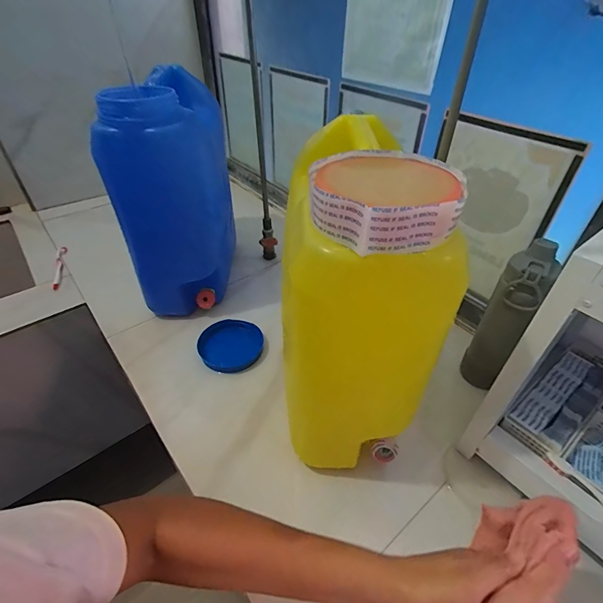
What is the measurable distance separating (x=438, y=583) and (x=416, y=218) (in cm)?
28.0

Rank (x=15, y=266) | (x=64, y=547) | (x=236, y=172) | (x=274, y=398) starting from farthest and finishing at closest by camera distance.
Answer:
(x=236, y=172) → (x=15, y=266) → (x=274, y=398) → (x=64, y=547)

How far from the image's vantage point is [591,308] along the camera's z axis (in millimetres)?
338

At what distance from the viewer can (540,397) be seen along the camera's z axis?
0.531 meters

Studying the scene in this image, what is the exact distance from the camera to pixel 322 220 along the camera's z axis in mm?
298

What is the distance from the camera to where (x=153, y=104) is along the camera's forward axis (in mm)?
543

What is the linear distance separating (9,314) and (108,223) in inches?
19.56

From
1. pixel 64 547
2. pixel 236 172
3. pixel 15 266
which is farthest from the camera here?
pixel 236 172

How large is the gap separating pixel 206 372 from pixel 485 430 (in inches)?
18.45

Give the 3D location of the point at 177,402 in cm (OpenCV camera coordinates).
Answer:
(-21.8, 17.8, 63.4)

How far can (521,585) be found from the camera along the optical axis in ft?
0.906

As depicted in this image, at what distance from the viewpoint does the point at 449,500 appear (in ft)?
1.664

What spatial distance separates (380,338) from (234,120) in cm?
124.2

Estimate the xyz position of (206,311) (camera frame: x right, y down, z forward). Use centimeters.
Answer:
(-20.6, 2.1, 77.8)

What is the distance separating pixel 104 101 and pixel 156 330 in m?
0.419

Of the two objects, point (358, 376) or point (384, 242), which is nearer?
point (384, 242)

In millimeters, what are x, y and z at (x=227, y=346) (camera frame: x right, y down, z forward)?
(-142, 87, 691)

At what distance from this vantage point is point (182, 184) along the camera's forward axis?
68.3cm

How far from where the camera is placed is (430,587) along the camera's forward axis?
277 mm

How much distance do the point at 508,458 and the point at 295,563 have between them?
1.137 feet

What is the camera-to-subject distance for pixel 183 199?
0.709 metres

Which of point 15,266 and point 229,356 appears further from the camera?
point 15,266

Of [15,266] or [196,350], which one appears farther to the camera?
[15,266]
